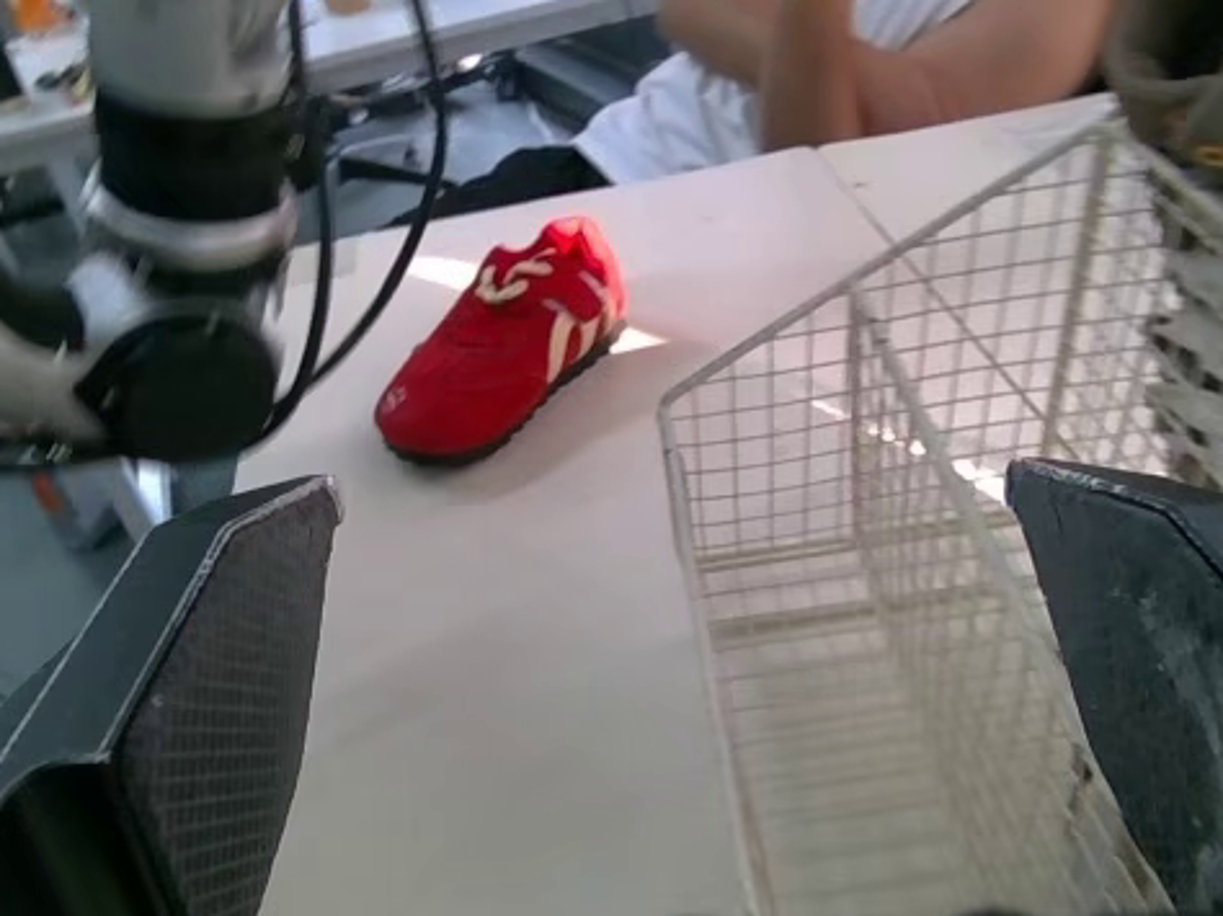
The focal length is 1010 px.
What distance is the small red shoe from the camera at in cm? Tell me briefly. 50.4 cm.
how long the small red shoe is in cm? Tell me briefly. About 15.4 cm.
